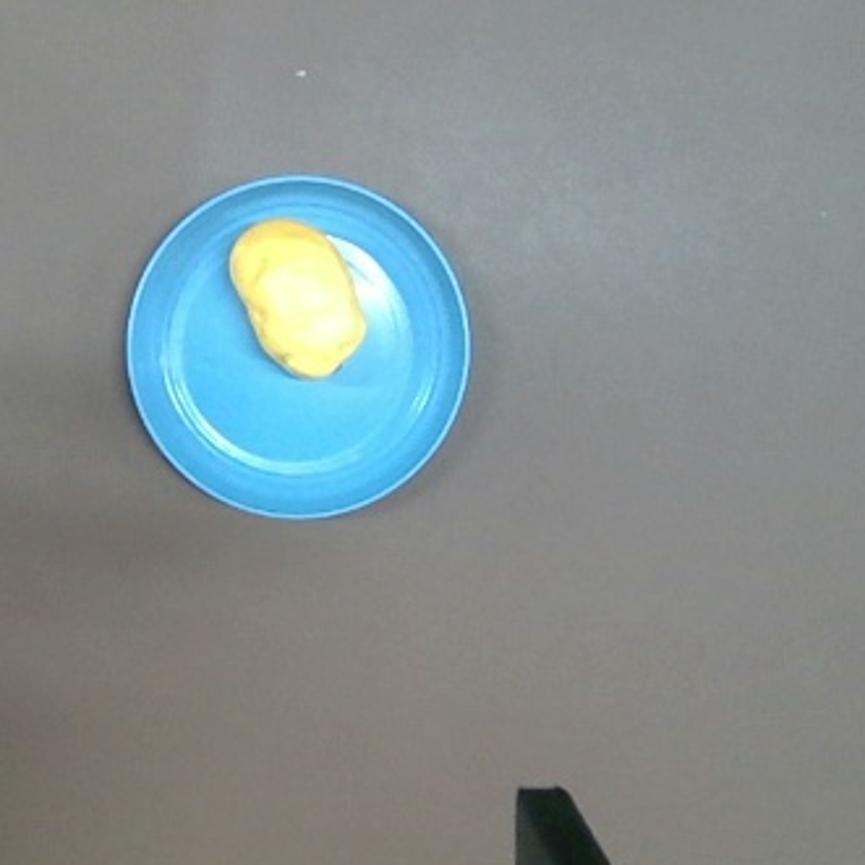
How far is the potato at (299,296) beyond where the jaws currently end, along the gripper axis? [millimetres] The potato at (299,296) is 397 millimetres ahead.
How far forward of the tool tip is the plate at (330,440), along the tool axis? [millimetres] 446 millimetres.
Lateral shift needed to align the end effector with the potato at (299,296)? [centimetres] 2.2 centimetres right, approximately.
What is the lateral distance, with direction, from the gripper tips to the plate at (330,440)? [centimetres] Should be 4.1 centimetres right.
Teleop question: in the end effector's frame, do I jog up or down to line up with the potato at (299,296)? The gripper should go up.
